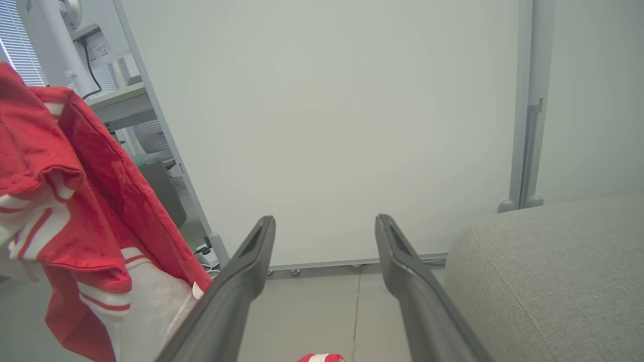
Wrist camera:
> Depth reading at the surface at (560, 43)?
A) 30 cm B) 17 cm C) 93 cm D) 53 cm
D
> Estimate depth: the surface at (367, 198).
A) 75 cm B) 133 cm C) 237 cm D) 42 cm
A
> Is the separation between the surface at (216, 298) and the camera under 3 cm?
A) Yes B) No
B
> Depth of the surface at (544, 229) from the viewer?
A) 36 cm B) 61 cm
A
> How far from the camera would you say the surface at (565, 86) is?
A) 26 cm B) 56 cm
B
> Can you tell if the surface at (303, 276) is more than 50 cm away from the camera?
A) No B) Yes
B
